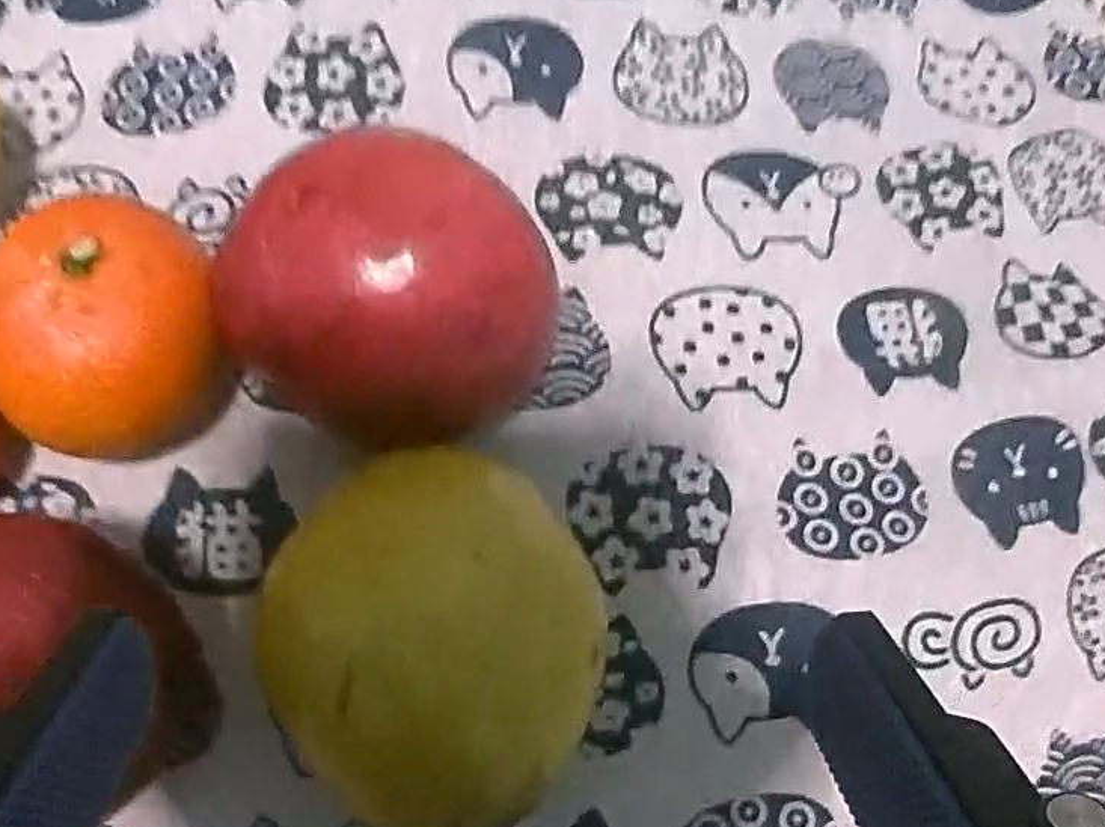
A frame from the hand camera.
<question>For someone looking through this camera's viewfinder, is the red apple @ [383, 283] on their right or left?</question>
<answer>left</answer>
<question>Because of the red apple, which side of the frame is the safe lane, right or left?</question>
<answer>right</answer>
